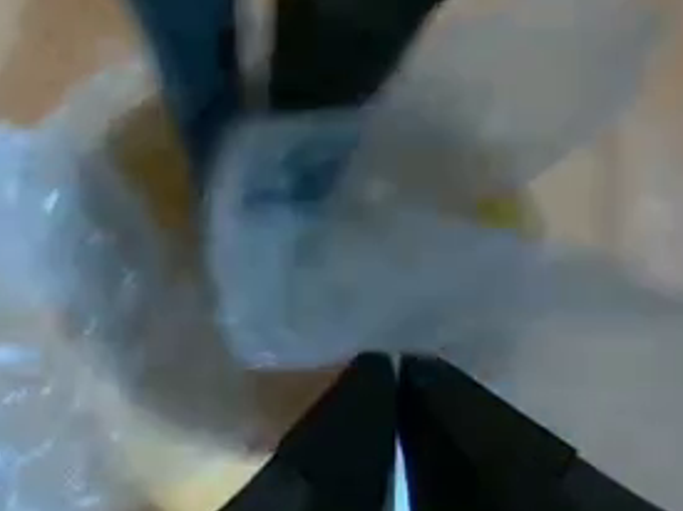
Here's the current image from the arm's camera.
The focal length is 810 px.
lens-to-spot at pixel [480, 400] distance	0.09 meters
farther from viewpoint the spot at pixel [115, 33] vs the spot at pixel [331, 465]	the spot at pixel [115, 33]
farther one between the spot at pixel [408, 452] and the spot at pixel [336, 70]	the spot at pixel [336, 70]
sensor-to-spot at pixel [351, 475] distance	0.07 meters
distance camera to the spot at pixel [16, 68]	0.31 meters
direct distance the spot at pixel [480, 400]–the spot at pixel [115, 33]	0.28 meters
the spot at pixel [16, 68] / the spot at pixel [351, 475] distance	0.28 meters
